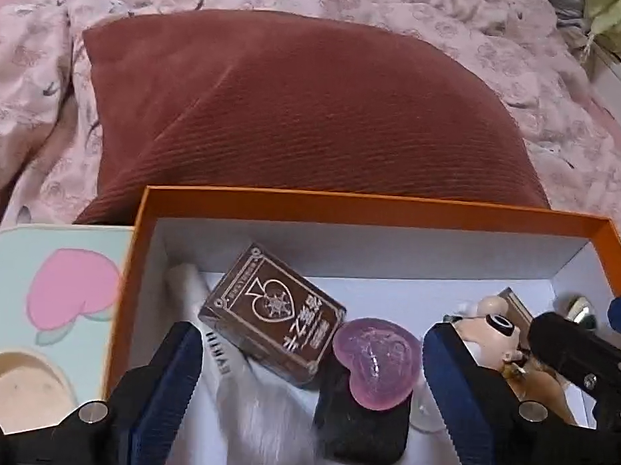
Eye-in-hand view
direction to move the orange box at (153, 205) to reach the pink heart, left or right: right
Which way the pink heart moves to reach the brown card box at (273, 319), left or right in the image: left.
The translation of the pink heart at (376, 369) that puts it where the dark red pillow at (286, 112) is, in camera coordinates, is 0.04 metres left, 0.12 metres up and 0.07 metres forward.
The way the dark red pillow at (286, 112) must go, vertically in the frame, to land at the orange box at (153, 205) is down.
